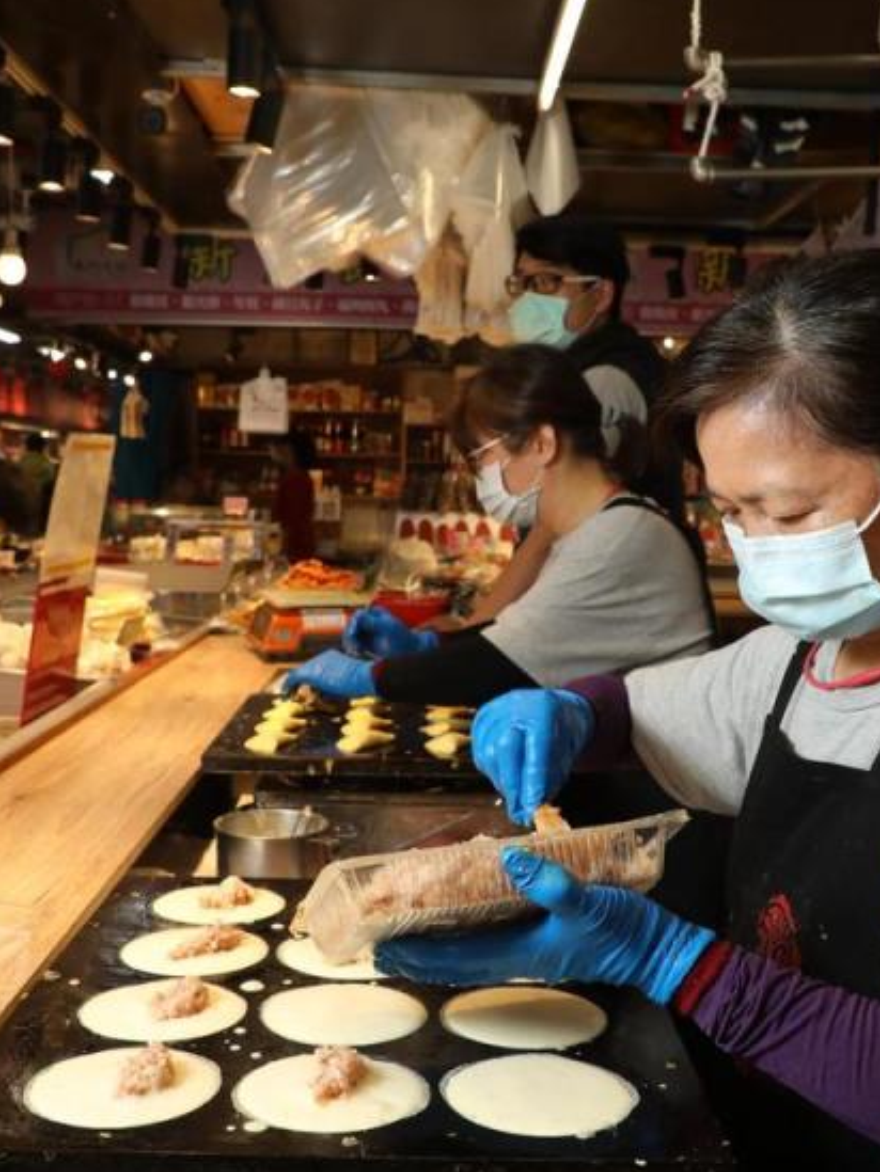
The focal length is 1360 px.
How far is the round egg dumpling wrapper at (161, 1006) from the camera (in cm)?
154.8
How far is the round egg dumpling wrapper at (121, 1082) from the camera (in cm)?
133.2
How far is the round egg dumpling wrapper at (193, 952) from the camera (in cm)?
174.7
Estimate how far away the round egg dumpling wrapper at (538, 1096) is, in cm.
134.5
